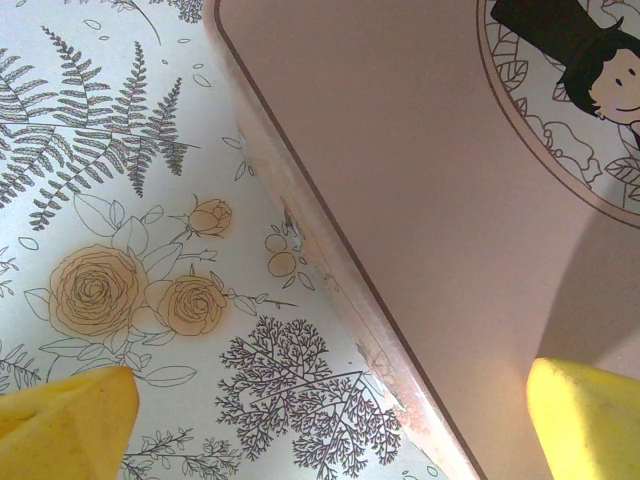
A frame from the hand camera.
Operator: Please compare pixel x=452, y=133 and pixel x=172, y=106 and say which is nearer to the camera.
Robot: pixel x=452, y=133
Operator: Say the depth of pixel x=537, y=213. Answer in inches.
Robot: 4.0
Operator: Find the distance between pixel x=245, y=401 and the camera. Answer in inches.
Robot: 6.5
Operator: Let me know whether pixel x=405, y=158 is farther from the camera than 7in. (Y/N)
Robot: N.
Operator: What distance is pixel x=59, y=153 from the camera at in inches?
Robot: 6.9
